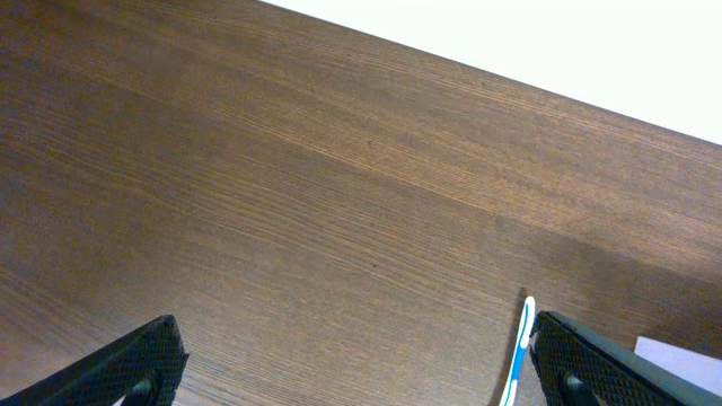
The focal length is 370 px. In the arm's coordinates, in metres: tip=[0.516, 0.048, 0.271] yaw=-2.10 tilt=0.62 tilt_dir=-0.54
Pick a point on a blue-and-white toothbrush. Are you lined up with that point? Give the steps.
Blue-and-white toothbrush: pixel (530, 311)
Going straight down, the gripper lands at: (359, 281)
Error right in the picture ≈ 0.171 m
Error up in the picture ≈ -0.029 m
Picture right, in the arm's axes = (cos(yaw), sin(yaw)) = (cos(-2.10), sin(-2.10)) = (-0.505, -0.863)
Picture up, in the arm's axes = (-sin(yaw), cos(yaw)) = (0.863, -0.505)
Move = error right × picture right + error up × picture up = 0.171 × (-0.505, -0.863) + (-0.029) × (0.863, -0.505) = (-0.111, -0.133) m
New position = tip + move = (0.516, 0.048) + (-0.111, -0.133) = (0.405, -0.085) m
Distance to move = √((-0.111)² + (-0.133)²) = 0.173 m
Lined up (within 0.02 m)? 0.173 ≥ 0.02, so no
